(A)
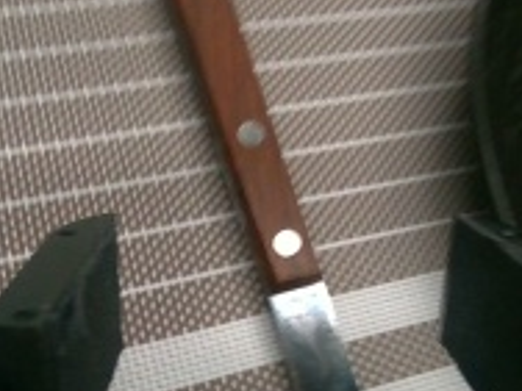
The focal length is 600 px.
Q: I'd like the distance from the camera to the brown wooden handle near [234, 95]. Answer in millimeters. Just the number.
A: 145
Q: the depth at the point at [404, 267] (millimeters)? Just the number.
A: 150
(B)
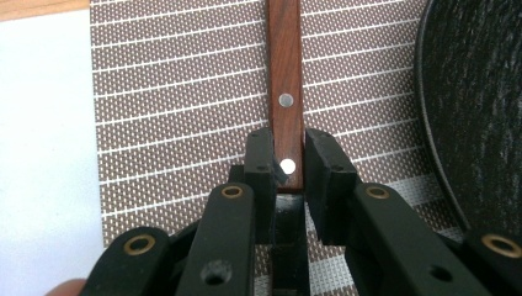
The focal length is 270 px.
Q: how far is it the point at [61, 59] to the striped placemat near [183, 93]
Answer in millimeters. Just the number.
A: 61
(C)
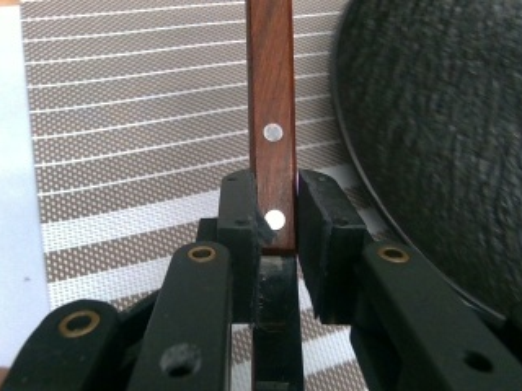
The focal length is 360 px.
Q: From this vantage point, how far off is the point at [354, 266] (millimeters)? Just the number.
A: 79
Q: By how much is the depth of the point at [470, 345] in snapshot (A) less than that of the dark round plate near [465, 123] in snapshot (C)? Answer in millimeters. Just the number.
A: 82
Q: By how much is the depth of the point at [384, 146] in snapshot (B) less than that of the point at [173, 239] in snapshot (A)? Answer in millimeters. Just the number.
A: 24
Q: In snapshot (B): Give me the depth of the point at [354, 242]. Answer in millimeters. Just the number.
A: 74
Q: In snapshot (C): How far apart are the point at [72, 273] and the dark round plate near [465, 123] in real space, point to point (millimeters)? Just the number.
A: 189
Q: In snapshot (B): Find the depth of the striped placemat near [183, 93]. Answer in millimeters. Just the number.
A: 120
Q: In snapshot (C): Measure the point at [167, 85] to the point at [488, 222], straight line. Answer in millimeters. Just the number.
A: 156
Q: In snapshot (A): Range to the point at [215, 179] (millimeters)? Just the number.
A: 148
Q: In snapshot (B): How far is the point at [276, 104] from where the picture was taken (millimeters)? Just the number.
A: 96
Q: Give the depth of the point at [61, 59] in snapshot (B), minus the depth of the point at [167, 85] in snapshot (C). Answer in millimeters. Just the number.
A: -40
